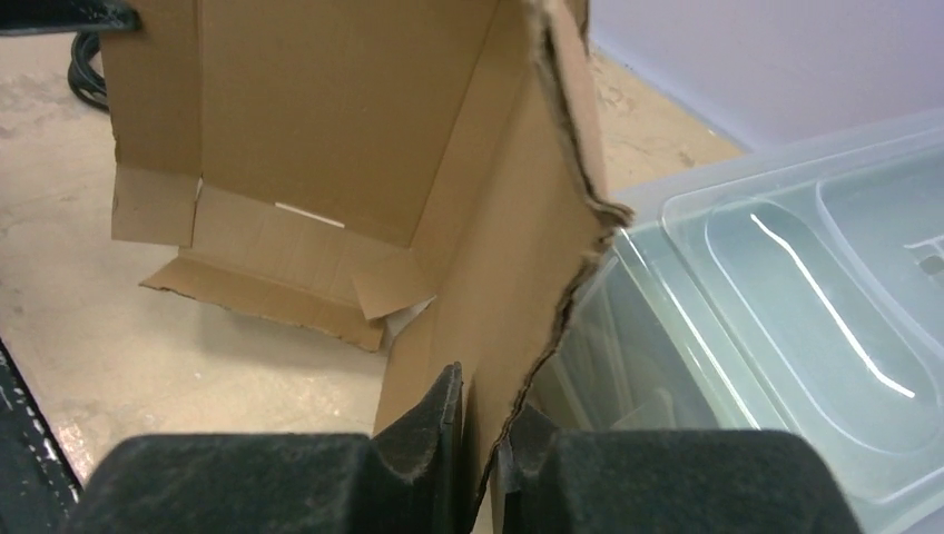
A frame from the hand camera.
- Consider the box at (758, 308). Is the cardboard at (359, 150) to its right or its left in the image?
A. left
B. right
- A
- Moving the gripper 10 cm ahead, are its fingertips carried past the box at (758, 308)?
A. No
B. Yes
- B
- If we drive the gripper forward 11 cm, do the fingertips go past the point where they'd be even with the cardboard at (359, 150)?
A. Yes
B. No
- B
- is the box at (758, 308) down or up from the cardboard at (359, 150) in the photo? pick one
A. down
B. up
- A
